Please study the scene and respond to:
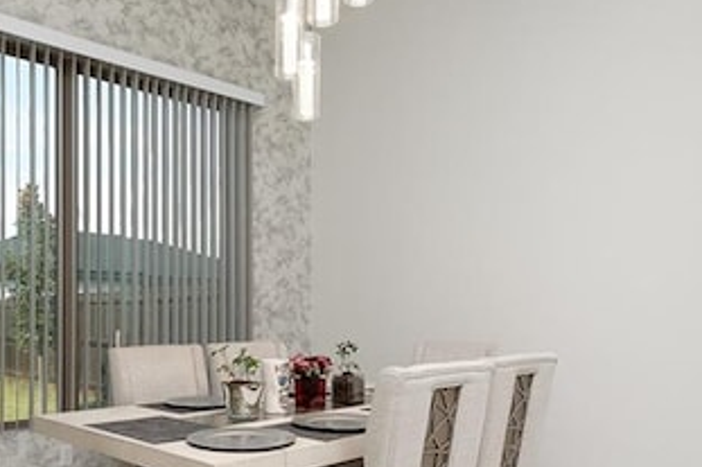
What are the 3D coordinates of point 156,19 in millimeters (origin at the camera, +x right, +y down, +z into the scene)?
(-1136, -1222, 3962)

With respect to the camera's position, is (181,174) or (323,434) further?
(181,174)

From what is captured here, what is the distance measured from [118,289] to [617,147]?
8.49 feet

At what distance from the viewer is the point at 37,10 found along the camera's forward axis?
336 centimetres

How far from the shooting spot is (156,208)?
3.78 metres

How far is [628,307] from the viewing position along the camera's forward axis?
3402 mm

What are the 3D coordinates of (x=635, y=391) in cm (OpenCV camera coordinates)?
(131, 76, 334)

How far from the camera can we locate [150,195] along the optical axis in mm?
3755

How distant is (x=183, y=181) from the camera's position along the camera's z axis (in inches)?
156

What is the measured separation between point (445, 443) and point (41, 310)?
7.29 ft

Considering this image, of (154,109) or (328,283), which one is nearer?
(154,109)

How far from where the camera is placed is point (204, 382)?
308 centimetres

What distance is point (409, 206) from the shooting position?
427 centimetres

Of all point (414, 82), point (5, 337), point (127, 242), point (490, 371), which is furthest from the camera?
point (414, 82)

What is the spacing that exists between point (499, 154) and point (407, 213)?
0.65 m

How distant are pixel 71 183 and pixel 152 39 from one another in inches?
41.2

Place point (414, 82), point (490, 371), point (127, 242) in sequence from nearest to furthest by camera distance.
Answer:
point (490, 371) → point (127, 242) → point (414, 82)

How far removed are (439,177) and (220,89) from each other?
1.41m

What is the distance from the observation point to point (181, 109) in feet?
13.1

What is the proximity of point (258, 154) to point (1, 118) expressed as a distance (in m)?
1.74

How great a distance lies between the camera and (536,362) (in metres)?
2.37

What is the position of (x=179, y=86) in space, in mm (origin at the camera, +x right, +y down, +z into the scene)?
(-1021, -848, 3995)
